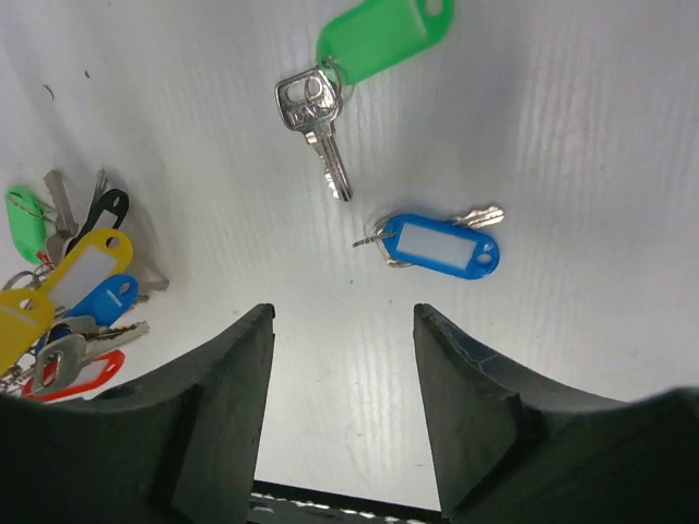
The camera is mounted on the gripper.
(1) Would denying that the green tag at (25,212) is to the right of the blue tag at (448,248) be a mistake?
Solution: No
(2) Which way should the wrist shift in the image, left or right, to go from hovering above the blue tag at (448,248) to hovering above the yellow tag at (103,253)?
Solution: Left
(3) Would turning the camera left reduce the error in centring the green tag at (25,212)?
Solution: Yes
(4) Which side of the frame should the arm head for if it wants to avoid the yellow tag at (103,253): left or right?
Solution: Right
